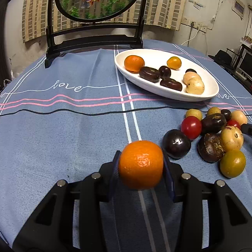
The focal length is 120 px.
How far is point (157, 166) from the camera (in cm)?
9.1
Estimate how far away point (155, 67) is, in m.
0.293
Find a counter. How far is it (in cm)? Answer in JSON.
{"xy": [63, 132], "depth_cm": 13.5}
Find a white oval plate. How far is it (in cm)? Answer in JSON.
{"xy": [154, 56], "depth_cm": 32.4}
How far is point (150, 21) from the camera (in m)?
0.736
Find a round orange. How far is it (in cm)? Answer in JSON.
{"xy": [141, 164], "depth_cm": 8.9}
